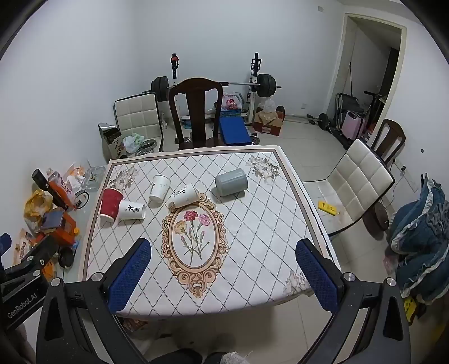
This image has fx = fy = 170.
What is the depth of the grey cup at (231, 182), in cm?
60.3
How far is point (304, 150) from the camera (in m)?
2.120
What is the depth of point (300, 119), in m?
2.686
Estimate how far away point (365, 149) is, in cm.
80.1
